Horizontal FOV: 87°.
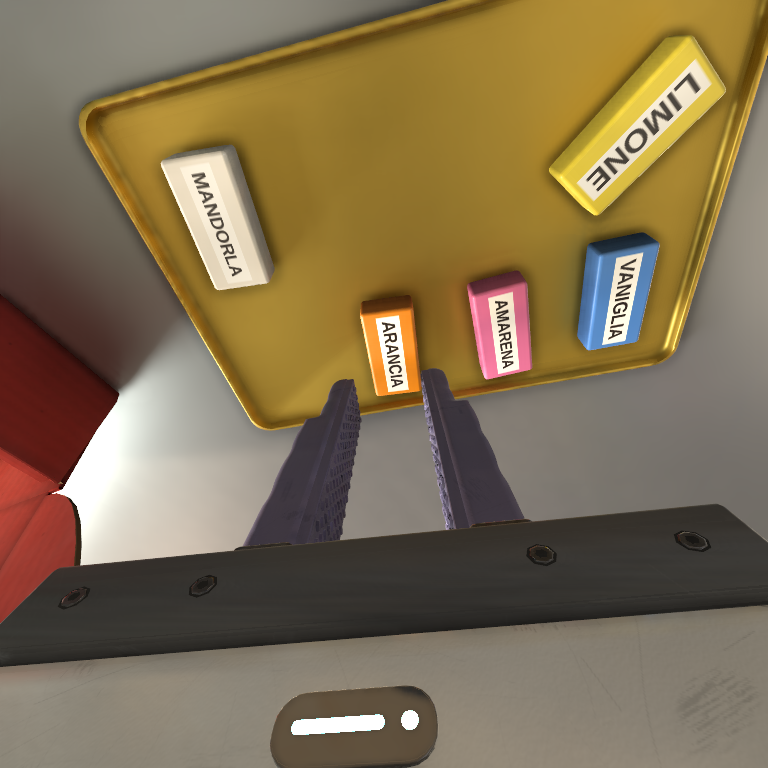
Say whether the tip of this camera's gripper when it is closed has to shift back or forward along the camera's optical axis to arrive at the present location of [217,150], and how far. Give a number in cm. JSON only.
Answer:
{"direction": "back", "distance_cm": 4.6}

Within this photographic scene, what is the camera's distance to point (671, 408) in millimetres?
287

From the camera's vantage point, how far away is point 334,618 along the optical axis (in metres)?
0.061

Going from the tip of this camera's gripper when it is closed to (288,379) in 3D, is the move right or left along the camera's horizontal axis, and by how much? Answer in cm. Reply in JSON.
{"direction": "left", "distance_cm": 6.4}

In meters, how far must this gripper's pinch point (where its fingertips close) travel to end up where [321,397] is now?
0.075

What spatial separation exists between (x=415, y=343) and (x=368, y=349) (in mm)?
26

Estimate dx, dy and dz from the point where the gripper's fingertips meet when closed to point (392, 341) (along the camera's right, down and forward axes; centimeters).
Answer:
(0.1, -2.9, 1.2)

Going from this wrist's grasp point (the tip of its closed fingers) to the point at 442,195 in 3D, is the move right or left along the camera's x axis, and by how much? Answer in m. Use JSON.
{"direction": "right", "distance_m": 0.024}

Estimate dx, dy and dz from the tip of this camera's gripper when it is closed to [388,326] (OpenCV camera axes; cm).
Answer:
(-0.1, -3.7, 0.6)

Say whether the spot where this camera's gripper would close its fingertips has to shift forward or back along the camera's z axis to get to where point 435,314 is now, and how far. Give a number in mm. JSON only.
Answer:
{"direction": "forward", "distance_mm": 22}

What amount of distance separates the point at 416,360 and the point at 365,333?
34 mm

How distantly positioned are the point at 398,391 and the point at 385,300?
5.6cm

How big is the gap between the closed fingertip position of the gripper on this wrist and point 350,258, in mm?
73

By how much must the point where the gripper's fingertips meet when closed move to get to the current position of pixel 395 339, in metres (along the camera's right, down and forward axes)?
(0.003, -0.030, 0.012)

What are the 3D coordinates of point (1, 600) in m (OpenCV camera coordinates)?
(-0.161, 0.091, 0.171)

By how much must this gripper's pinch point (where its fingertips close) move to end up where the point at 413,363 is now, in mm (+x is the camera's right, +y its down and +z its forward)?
(13, -18, 22)

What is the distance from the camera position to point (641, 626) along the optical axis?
53 mm

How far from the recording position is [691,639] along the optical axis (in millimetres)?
50

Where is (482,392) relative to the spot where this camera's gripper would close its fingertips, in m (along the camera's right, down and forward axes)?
(0.060, -0.001, 0.052)

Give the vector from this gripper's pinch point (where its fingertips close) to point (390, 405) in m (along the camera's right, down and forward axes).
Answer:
(0.001, 0.008, 0.060)
